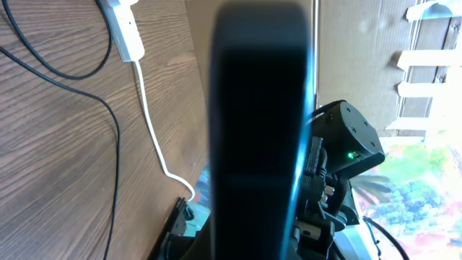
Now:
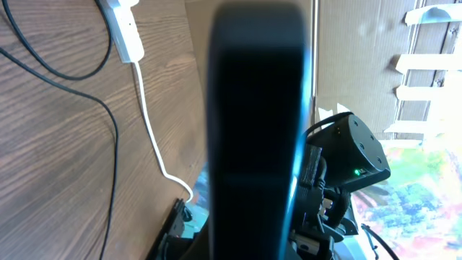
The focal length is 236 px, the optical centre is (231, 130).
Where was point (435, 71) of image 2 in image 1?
[437, 67]
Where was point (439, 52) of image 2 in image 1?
[441, 48]
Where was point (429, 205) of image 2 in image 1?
[432, 202]
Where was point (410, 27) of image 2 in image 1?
[411, 23]
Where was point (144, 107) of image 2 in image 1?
[144, 106]
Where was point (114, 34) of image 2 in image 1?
[114, 33]
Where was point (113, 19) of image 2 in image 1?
[113, 18]
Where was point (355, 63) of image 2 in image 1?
[356, 60]
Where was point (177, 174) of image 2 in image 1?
[179, 173]
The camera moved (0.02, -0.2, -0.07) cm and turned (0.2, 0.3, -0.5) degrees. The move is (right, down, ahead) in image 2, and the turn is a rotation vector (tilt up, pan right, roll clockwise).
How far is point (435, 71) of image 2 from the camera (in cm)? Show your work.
Same point in image 1: (437, 67)
Lens distortion: small
With the camera's turn undone = (437, 67) rotated by (-0.2, -0.3, 0.5) degrees = (435, 70)
Disparity in y = 70 - 71 = -1 px, too small to triangulate
Estimated depth: about 80.5 cm
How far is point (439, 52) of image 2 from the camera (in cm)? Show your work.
Same point in image 1: (441, 48)
Lens distortion: small
With the camera's turn undone = (441, 48) rotated by (-0.2, -0.3, 0.5) degrees = (439, 51)
Disparity in y = 51 - 52 = -1 px, too small to triangulate
Estimated depth: about 77.8 cm
